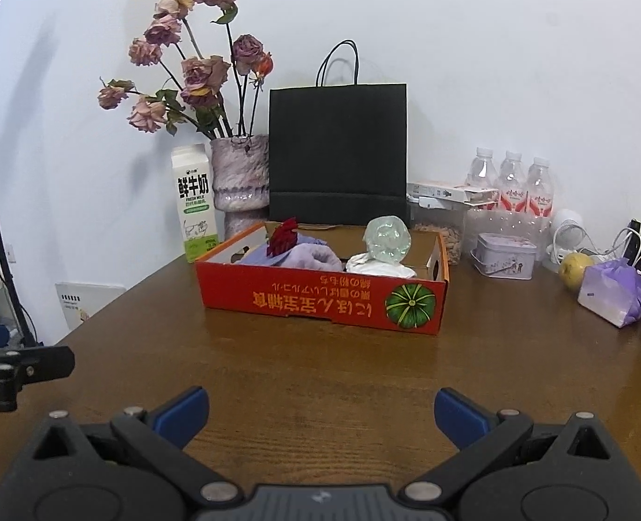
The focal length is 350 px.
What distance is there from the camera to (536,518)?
0.04m

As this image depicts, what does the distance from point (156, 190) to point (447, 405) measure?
89.0 cm

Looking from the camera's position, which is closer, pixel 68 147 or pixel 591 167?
pixel 591 167

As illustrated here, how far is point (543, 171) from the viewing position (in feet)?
1.89

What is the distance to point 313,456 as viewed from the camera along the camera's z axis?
0.763ft

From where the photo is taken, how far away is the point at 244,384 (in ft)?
1.04

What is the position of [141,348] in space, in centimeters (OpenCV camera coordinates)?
(-22.3, 10.3, 37.9)

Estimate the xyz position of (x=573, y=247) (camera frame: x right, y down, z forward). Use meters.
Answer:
(0.513, -0.046, 0.572)

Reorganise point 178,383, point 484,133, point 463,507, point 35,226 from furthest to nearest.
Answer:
point 35,226
point 484,133
point 178,383
point 463,507

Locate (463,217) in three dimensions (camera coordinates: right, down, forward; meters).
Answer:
(0.253, -0.081, 0.577)

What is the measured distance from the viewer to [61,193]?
2.989ft

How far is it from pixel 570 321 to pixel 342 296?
34.2 centimetres

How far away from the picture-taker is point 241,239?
571mm

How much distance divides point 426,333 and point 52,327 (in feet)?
4.97

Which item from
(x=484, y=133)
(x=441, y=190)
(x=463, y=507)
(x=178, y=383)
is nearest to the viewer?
(x=463, y=507)

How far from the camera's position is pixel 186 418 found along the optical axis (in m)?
0.10

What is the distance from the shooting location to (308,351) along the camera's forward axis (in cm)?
37.0

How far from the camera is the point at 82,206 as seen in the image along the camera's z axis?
2.965ft

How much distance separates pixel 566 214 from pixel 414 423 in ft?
1.86

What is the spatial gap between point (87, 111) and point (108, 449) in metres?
1.09

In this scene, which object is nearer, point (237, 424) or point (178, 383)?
point (237, 424)

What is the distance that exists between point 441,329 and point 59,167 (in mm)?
1192

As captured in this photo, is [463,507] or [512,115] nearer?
[463,507]
